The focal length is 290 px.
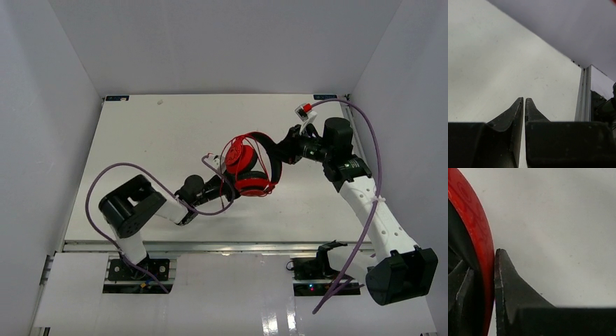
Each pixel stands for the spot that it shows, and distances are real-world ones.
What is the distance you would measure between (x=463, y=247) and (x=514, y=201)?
0.35 m

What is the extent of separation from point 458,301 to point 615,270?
1.045 feet

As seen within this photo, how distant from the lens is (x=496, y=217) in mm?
462

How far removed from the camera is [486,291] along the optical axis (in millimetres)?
120

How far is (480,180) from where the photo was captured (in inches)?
19.32

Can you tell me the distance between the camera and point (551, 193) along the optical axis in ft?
1.42

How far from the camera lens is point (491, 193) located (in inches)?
18.71

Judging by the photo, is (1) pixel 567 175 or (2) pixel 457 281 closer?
(2) pixel 457 281

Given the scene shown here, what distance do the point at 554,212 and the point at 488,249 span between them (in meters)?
0.31

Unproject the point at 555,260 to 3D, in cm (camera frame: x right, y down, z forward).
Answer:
(3.1, 1.1, 40.9)

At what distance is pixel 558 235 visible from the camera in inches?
16.35

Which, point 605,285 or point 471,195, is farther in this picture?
point 605,285

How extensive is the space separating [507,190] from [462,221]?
0.37 m

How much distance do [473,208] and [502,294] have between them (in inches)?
1.55

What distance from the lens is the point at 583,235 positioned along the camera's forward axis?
403 mm

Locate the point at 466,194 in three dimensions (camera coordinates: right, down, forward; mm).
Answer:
(-26, -23, 114)

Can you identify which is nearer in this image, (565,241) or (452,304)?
(452,304)

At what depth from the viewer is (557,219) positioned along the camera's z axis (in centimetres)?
42.2

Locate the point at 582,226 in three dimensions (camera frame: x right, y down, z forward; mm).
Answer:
(69, -36, 405)

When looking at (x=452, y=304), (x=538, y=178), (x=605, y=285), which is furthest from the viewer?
(x=538, y=178)

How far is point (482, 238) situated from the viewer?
0.377 ft

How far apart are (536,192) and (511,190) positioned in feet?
0.15

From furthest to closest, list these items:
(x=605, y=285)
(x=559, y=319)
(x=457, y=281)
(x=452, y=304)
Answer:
(x=605, y=285) → (x=457, y=281) → (x=452, y=304) → (x=559, y=319)
